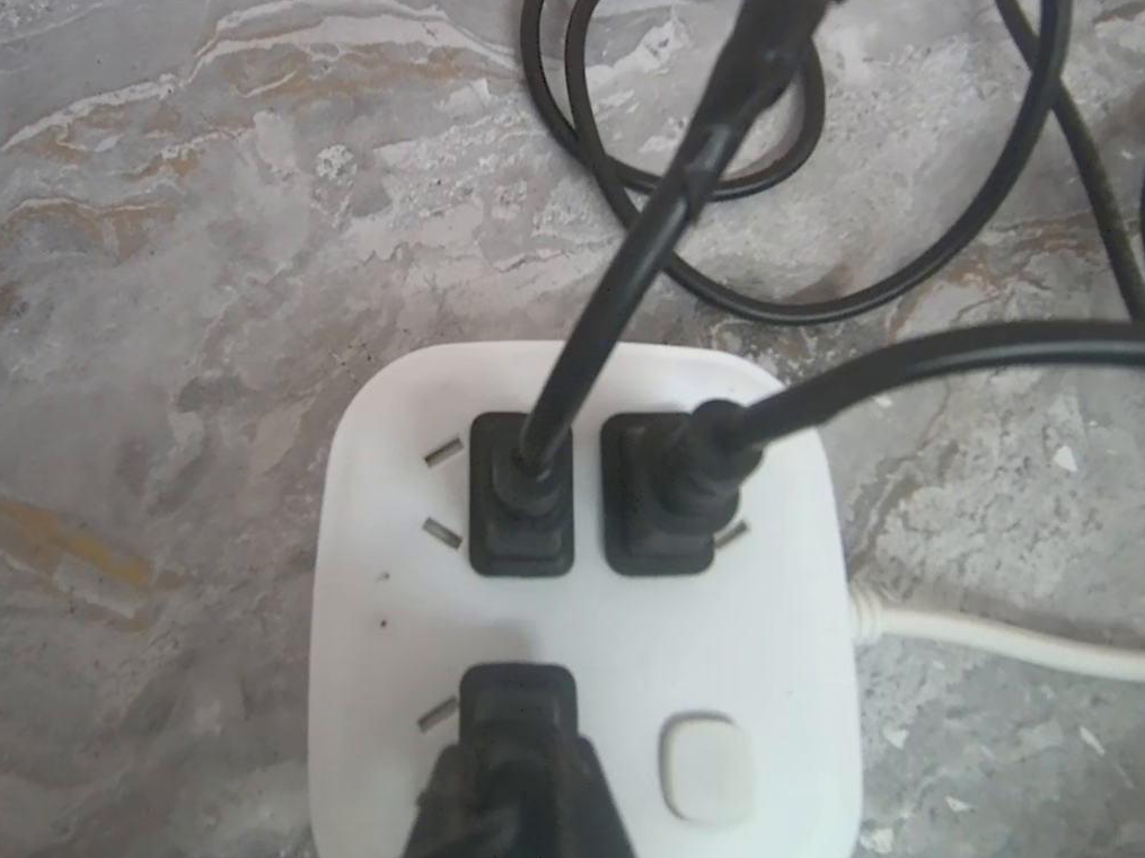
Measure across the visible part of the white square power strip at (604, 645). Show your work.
Actual size ≈ 9.4 cm
Opposite edges: (312, 638), (853, 651)
Size in pixels = √((853 - 312)² + (651 - 638)²) = 541 px
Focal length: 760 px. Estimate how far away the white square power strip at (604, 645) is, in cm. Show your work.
Depth = focal length · actual size / size in pixels = 760 · 9.4 / 541 = 13.2 cm
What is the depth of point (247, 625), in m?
0.154
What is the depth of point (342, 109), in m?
0.184
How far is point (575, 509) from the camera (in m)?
0.128
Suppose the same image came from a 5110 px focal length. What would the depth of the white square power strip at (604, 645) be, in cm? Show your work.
Depth = focal length · actual size / size in pixels = 5110 · 9.4 / 541 = 88.8 cm
